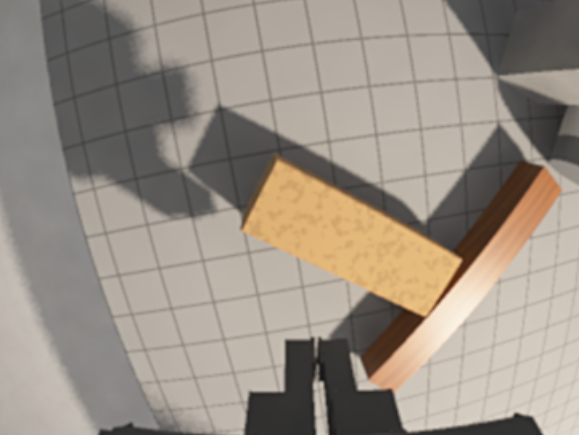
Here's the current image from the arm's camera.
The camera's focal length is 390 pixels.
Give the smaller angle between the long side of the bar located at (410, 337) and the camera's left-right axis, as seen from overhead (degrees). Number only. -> 53
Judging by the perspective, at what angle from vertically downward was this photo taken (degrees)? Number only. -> 15
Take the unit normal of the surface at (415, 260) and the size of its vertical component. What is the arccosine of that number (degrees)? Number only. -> 0
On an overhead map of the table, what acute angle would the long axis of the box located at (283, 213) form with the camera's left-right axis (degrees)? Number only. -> 28
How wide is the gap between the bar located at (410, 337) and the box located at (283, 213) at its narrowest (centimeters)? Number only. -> 0.5
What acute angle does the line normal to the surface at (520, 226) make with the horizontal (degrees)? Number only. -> 90
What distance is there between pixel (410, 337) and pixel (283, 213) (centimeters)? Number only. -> 9.4
